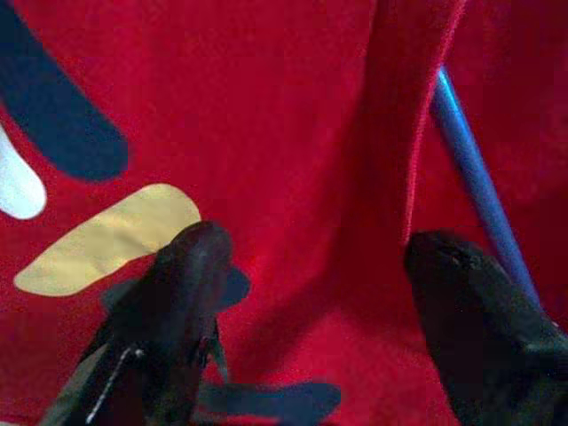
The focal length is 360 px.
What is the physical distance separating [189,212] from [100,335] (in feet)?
0.213

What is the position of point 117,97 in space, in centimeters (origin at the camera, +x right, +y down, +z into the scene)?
(-4.8, -3.3, 10.2)

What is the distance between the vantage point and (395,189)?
0.094 m

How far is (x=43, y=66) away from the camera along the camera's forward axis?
9.8 cm

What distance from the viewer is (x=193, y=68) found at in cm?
9.6

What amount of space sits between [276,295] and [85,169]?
0.079 meters

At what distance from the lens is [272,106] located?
0.332 ft

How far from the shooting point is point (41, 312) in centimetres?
13.7

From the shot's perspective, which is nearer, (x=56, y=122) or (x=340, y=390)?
(x=56, y=122)

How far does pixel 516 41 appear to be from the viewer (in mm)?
85

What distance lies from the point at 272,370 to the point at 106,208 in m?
0.091

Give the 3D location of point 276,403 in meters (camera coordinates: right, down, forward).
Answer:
(-0.004, 0.084, 0.158)

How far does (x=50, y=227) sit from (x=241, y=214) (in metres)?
0.070

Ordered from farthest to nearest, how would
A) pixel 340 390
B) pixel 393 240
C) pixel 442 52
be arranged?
pixel 340 390
pixel 393 240
pixel 442 52

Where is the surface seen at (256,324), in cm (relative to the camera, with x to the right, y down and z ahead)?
(-1.2, 4.5, 14.4)

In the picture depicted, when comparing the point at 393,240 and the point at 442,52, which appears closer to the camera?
the point at 442,52

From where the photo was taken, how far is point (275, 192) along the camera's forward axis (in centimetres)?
11.3

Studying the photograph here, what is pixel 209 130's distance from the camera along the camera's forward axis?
4.15 inches

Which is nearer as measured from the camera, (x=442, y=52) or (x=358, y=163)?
(x=442, y=52)

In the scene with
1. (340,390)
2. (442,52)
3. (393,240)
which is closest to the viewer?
(442,52)

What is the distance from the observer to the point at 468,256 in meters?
0.075

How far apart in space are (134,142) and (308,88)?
0.180ft

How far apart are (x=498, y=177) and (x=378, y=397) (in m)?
0.104
